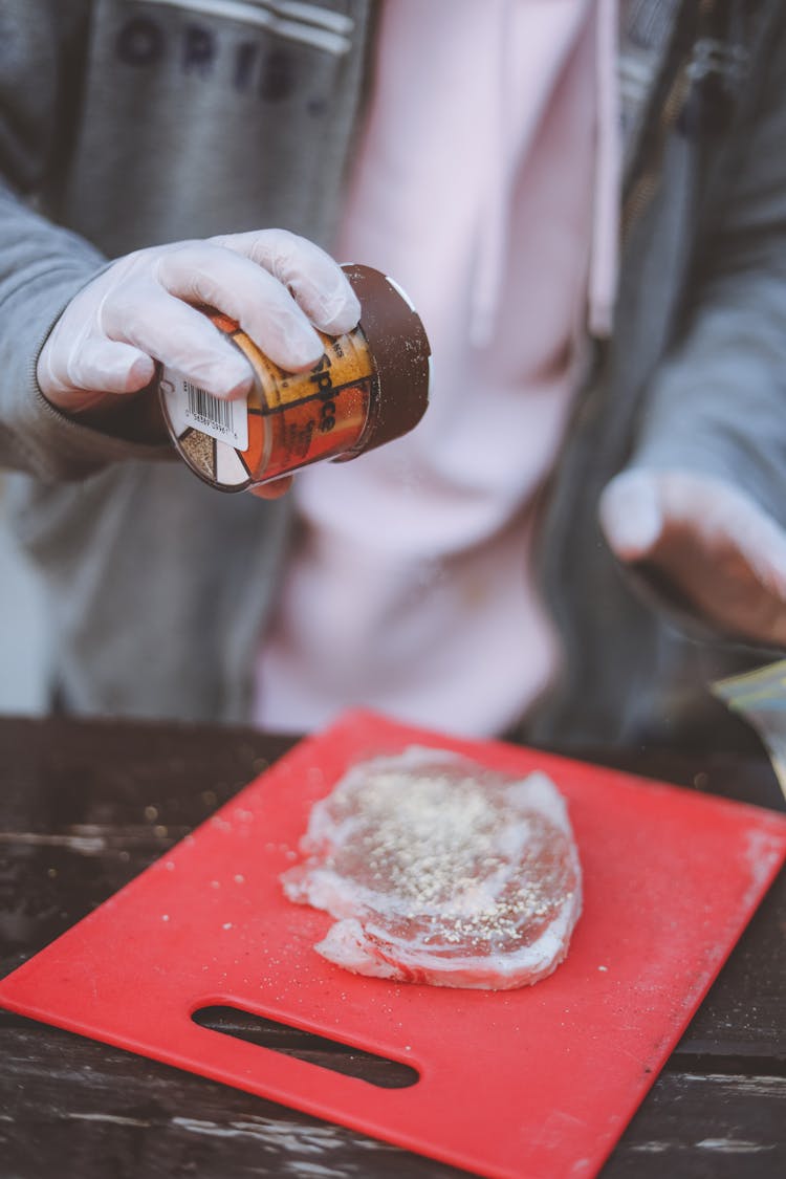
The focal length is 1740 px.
the handle slot in cutting board at (306, 1047) measured length ... 0.09m
the brown jar lid at (391, 356) longest visible dimension ... 0.07m
the spice jar at (310, 399) measured length ... 0.11m
depth of the white latex glove at (180, 331) ... 0.69m
nearer to lens (the raw steak at (442, 873) / the spice jar at (310, 399)) ... the spice jar
